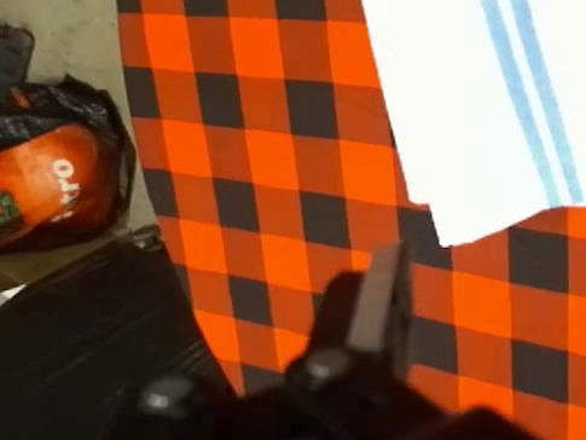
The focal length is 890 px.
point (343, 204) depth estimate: 62.3 centimeters.
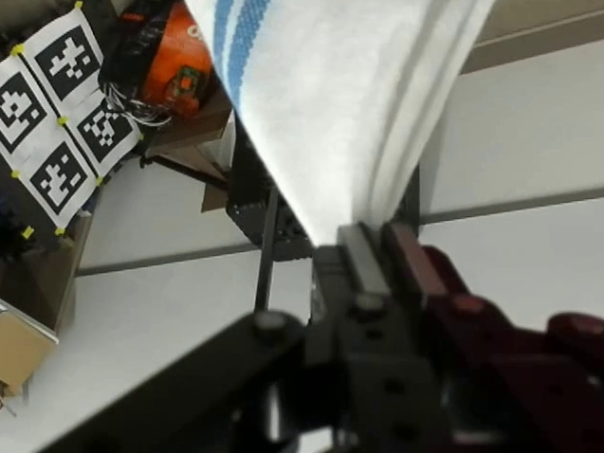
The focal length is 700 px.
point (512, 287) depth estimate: 158.0 centimeters.
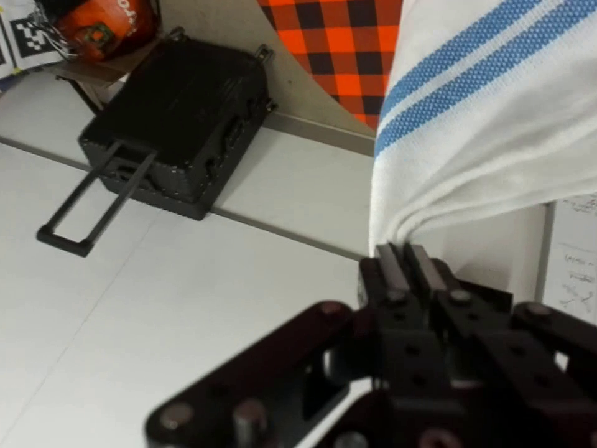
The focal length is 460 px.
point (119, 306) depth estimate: 152.5 centimeters.
